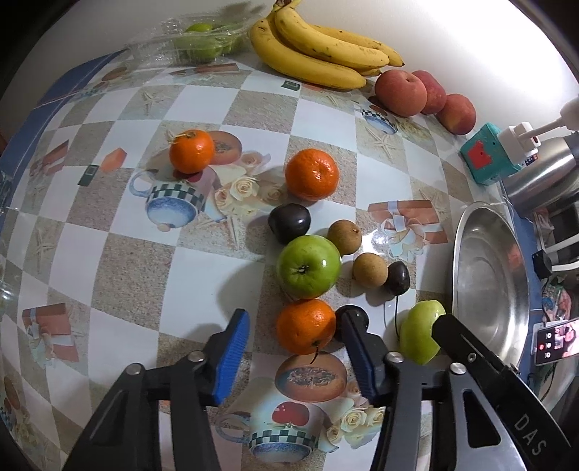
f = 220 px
The green apple seen at column 308, row 263 — how wide is it in reality?
=> To grasp the green apple seen at column 308, row 263, the gripper must open about 3.7 cm.
distance camera the green apple seen at column 308, row 263
=> The estimated depth of the green apple seen at column 308, row 263 from the camera is 11.4 cm.
